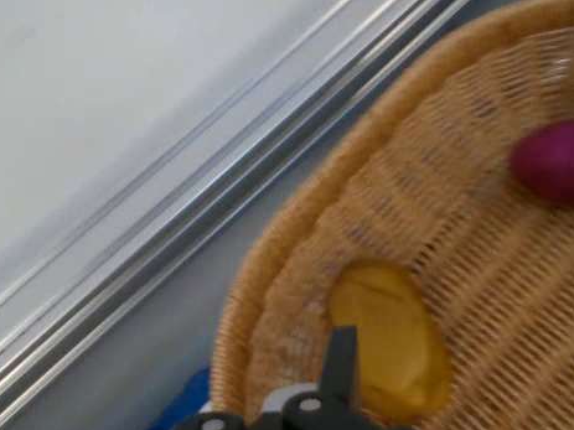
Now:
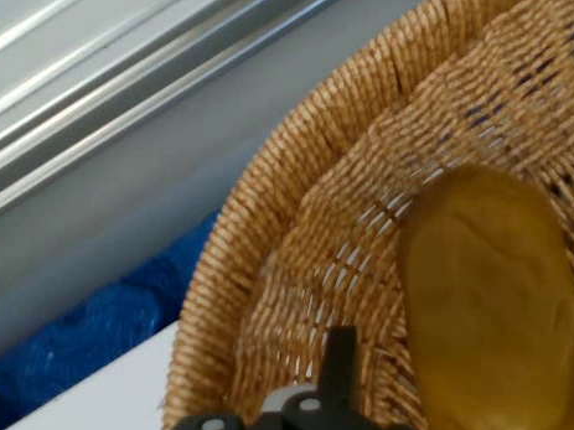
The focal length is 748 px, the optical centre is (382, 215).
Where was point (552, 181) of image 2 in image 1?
[410, 264]
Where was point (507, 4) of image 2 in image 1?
[354, 170]
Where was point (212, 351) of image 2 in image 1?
[232, 382]
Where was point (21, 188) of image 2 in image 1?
[64, 366]
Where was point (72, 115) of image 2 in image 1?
[97, 305]
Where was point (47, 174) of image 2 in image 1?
[81, 352]
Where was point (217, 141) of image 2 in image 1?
[191, 317]
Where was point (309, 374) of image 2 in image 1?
hidden
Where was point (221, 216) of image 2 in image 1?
[223, 308]
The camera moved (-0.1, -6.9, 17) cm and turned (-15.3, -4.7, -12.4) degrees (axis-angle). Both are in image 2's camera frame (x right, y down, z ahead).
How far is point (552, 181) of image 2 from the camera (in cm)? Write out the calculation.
Same point in image 1: (410, 264)
Lens distortion: small
Without the rotation = (410, 264) rotated by (15.3, 4.7, 12.4) degrees = (483, 75)
Parallax in y = 75 - 181 = -106 px
Pixels from centre = 75 - 215 = -140 px
Depth = (focal length × move down - pixels from centre × move ahead) / parallax = (748 × (-6.9) - (-140) × 17) / (-106) = (-5161.2 - (-2380)) / (-106) = -2781.2 / (-106) = 26.2 cm
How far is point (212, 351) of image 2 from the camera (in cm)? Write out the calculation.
Same point in image 1: (232, 382)
Lens distortion: small
Without the rotation = (232, 382) rotated by (15.3, 4.7, 12.4) degrees = (287, 152)
Parallax in y = 152 - 351 = -199 px
Pixels from centre = 152 - 215 = -63 px
Depth = (focal length × move down - pixels from centre × move ahead) / parallax = (748 × (-6.9) - (-63) × 17) / (-199) = (-5161.2 - (-1071)) / (-199) = -4090.2 / (-199) = 20.6 cm
